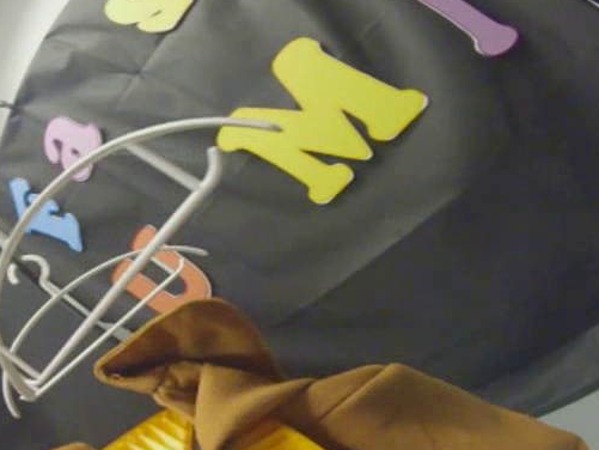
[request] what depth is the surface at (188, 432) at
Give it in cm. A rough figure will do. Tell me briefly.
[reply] It's about 10 centimeters away.
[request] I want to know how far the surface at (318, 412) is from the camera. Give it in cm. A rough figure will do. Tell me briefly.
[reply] 11 centimeters or so.
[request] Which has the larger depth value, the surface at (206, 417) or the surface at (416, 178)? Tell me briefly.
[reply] The surface at (416, 178) is further away.
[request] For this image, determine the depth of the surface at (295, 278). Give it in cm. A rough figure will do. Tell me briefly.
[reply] The depth is 79 centimeters.
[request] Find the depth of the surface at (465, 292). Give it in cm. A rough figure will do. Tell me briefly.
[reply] 72 centimeters or so.
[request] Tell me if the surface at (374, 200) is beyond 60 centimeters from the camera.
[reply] Yes.
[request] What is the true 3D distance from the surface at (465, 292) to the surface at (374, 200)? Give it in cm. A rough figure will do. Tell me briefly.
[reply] ~28 centimeters
